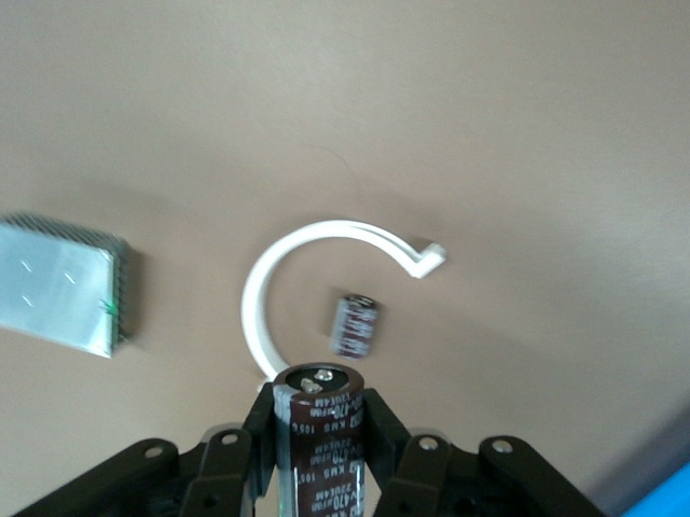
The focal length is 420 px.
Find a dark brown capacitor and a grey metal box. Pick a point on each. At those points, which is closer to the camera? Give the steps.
Dark brown capacitor: at (323, 451), depth ≈ 12.6 cm
Grey metal box: at (60, 287), depth ≈ 35.4 cm
Comparison: 12.6 < 35.4
Closer: dark brown capacitor
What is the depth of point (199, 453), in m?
0.117
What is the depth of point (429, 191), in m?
0.322
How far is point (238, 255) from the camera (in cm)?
36.2
